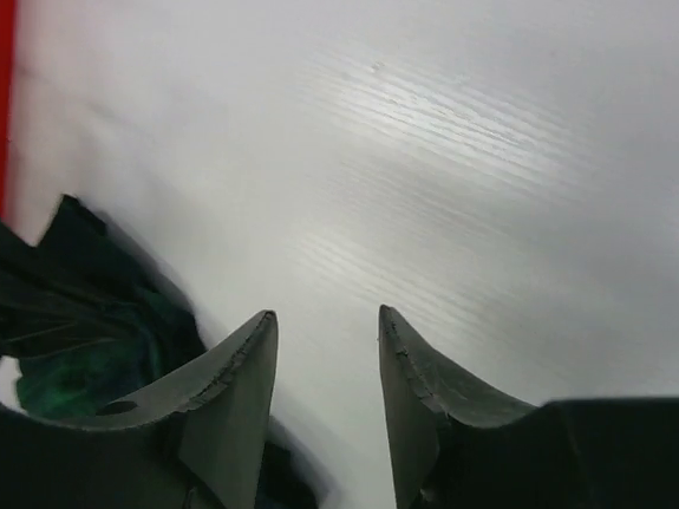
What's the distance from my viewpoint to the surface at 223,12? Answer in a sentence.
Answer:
Measured from the camera, the surface at 223,12 is 27.3 cm away.
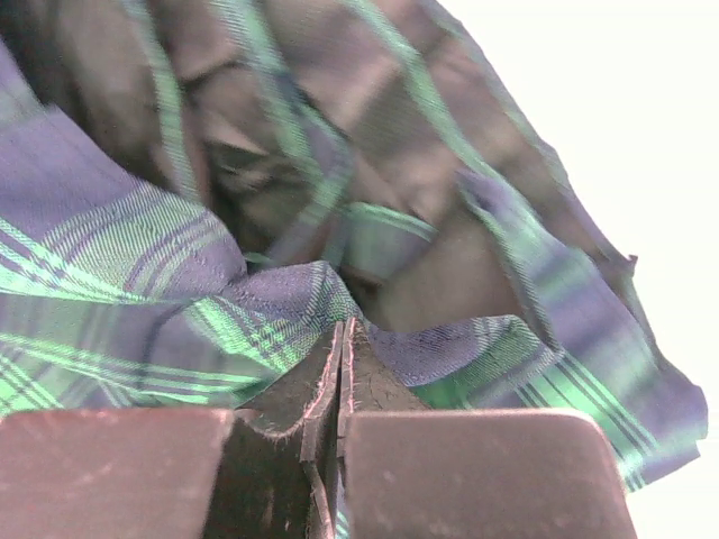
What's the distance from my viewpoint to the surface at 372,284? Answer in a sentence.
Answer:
Measured from the camera, the surface at 372,284 is 24.6 cm away.
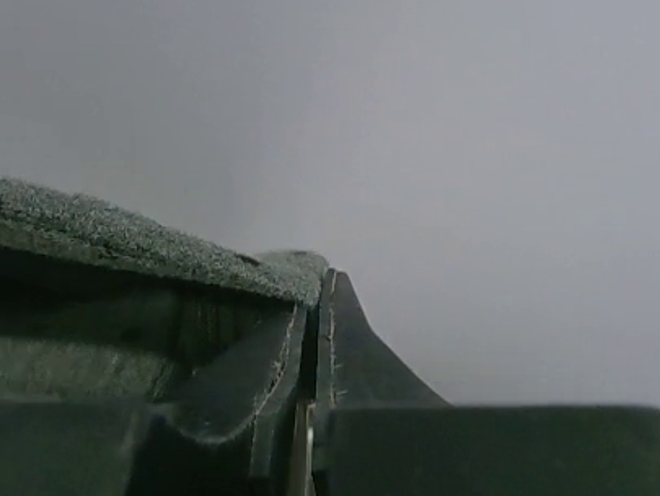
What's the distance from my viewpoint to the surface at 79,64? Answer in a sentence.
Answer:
Measured from the camera, the surface at 79,64 is 33.7 cm away.
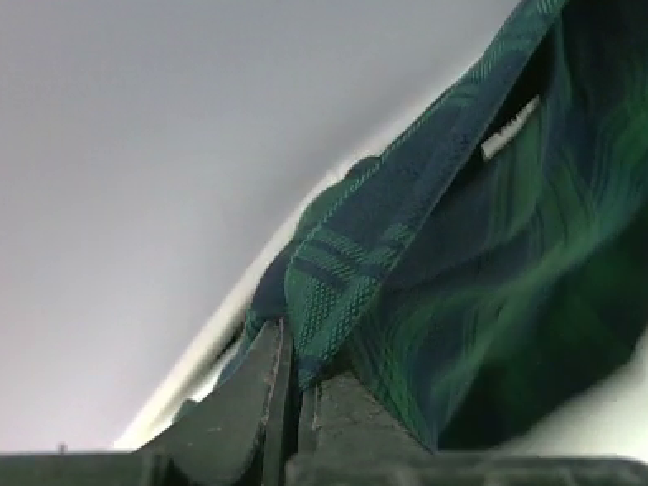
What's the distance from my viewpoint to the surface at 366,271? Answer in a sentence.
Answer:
Measured from the camera, the surface at 366,271 is 12.6 cm away.
